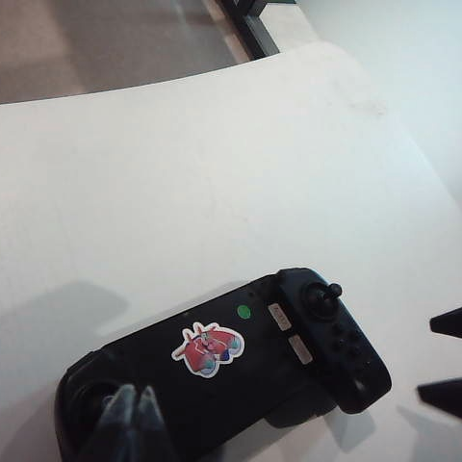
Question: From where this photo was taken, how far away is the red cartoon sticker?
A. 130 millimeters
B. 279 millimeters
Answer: B.

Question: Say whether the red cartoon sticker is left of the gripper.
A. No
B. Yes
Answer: A.

